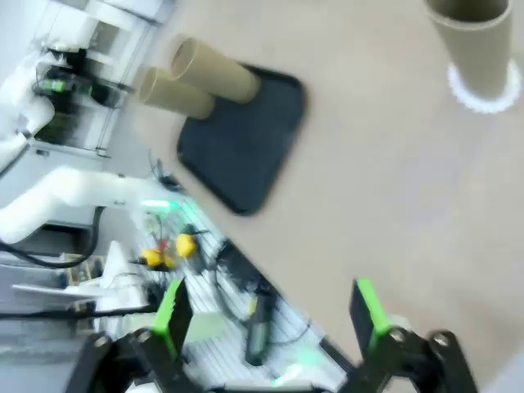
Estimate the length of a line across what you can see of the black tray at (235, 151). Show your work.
Actual span: about 26.2 cm
Opposite edges: (210, 190), (270, 71)
Span in the image = sqrt((270 - 210)^2 + (190 - 71)^2) = 133 px
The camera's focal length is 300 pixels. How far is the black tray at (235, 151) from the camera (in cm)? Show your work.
Depth = focal length * actual span / span in the image = 300 * 26.2 / 133 = 59.1 cm
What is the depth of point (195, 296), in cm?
84.7
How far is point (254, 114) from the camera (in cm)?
53.6
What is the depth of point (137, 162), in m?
3.04
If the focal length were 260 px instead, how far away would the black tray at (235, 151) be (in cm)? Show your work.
Depth = focal length * actual span / span in the image = 260 * 26.2 / 133 = 51.2 cm
